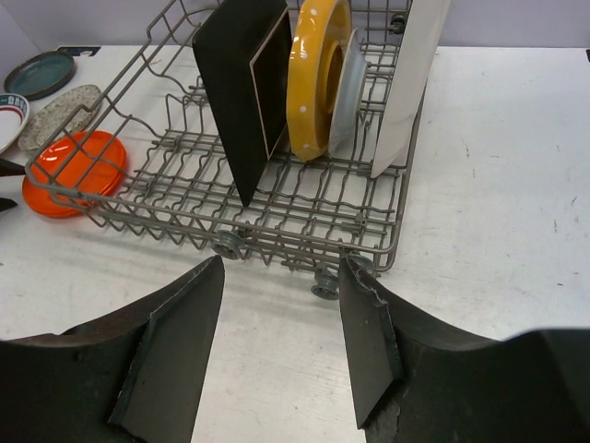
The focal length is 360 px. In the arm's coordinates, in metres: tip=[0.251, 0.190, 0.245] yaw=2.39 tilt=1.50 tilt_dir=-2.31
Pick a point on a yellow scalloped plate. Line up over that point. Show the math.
Yellow scalloped plate: pixel (323, 32)
Spot straight below the gripper: (331, 384)
Error right in the picture ≈ 0.023 m (measured in the arm's xy plane; from this camera angle, the point appears left of the landing spot)
Error up in the picture ≈ 0.273 m
Picture right, in the arm's axes = (cos(yaw), sin(yaw)) = (cos(2.39), sin(2.39)) = (-0.731, 0.683)
Picture up, in the arm's axes = (-sin(yaw), cos(yaw)) = (-0.683, -0.731)
Move = error right * picture right + error up * picture up = 0.023 * (-0.731, 0.683) + 0.273 * (-0.683, -0.731) = (-0.203, -0.184) m
Target = tip + move = (0.251, 0.190) + (-0.203, -0.184) = (0.048, 0.006) m
Length of the move = sqrt((-0.203)^2 + (-0.184)^2) = 0.274 m
Lined up before the move (within 0.02 m)? 0.274 >= 0.02, so no
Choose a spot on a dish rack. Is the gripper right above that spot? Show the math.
Dish rack: pixel (318, 211)
Spot straight below the gripper: (331, 384)
Error right in the picture ≈ -0.005 m
Error up in the picture ≈ 0.191 m
Picture right, in the arm's axes = (cos(yaw), sin(yaw)) = (cos(2.39), sin(2.39)) = (-0.731, 0.683)
Picture up, in the arm's axes = (-sin(yaw), cos(yaw)) = (-0.683, -0.731)
Move = error right * picture right + error up * picture up = -0.005 * (-0.731, 0.683) + 0.191 * (-0.683, -0.731) = (-0.127, -0.143) m
Target = tip + move = (0.251, 0.190) + (-0.127, -0.143) = (0.124, 0.047) m
Length of the move = sqrt((-0.127)^2 + (-0.143)^2) = 0.191 m
Lined up (within 0.02 m)? 0.191 >= 0.02, so no
